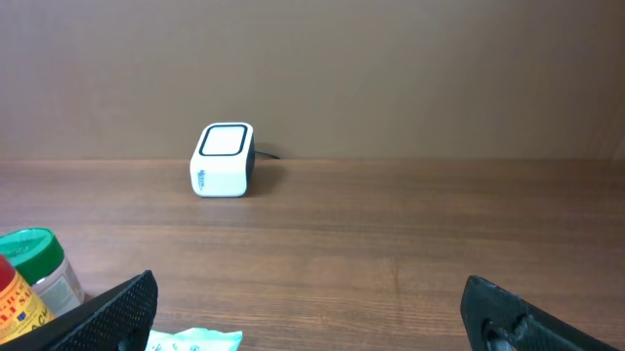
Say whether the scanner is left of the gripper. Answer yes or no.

Yes

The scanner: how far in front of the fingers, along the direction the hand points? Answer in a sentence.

Counting only the direction the gripper points, the scanner is ahead of the jaw tips by 0.395 metres.

